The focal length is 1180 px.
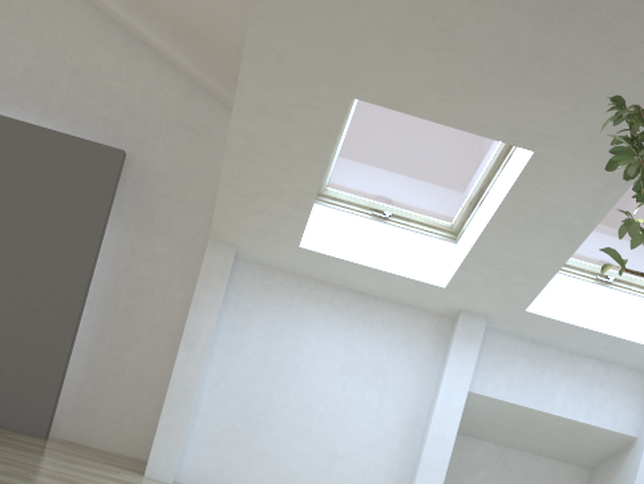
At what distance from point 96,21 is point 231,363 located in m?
2.95

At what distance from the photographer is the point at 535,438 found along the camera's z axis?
902 cm

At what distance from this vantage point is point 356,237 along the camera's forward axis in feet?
26.7

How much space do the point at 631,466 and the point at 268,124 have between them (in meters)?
3.85

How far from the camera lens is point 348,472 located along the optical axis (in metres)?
8.37

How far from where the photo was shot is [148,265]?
364 inches

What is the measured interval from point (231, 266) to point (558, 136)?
2885 millimetres

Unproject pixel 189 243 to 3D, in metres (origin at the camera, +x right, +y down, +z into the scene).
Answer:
(-1.04, 0.02, 9.29)

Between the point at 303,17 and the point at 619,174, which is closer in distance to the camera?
the point at 303,17

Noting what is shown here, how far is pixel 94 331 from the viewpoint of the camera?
9.17 meters

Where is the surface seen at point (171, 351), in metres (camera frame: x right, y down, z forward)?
(-1.17, 0.86, 9.19)

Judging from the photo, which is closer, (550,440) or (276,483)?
(276,483)

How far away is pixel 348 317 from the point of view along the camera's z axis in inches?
334

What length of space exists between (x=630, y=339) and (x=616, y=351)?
0.76 ft

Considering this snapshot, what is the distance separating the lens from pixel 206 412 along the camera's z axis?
8333 millimetres

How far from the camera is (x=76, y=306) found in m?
8.86

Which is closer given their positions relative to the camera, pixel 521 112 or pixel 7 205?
pixel 521 112

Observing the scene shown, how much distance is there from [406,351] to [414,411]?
0.44m

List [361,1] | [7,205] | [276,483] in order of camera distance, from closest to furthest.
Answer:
1. [361,1]
2. [276,483]
3. [7,205]

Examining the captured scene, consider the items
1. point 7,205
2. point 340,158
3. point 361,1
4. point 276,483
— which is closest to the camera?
point 361,1

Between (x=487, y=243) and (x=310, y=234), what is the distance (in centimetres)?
129

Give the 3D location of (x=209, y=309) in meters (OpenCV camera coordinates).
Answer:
(-0.79, 0.47, 8.24)

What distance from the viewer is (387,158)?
7631 millimetres
